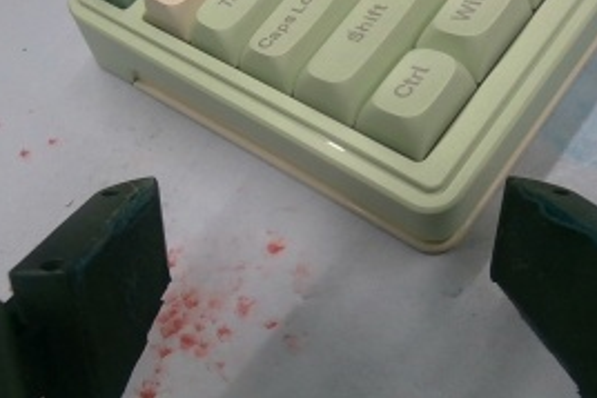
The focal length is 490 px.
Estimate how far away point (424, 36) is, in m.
0.109
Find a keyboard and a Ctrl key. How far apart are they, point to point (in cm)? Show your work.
Keyboard: pixel (386, 78), depth ≈ 10.6 cm
Ctrl key: pixel (422, 96), depth ≈ 10.1 cm
Offset in the image plane ≈ 0.9 cm
Depth offset = 10.6 − 10.1 = 0.5 cm
Distance = √(offset in the image plane² + depth offset²) = √(0.9² + 0.5²) = 1.0 cm
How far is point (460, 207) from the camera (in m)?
0.104
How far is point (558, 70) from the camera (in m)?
0.109
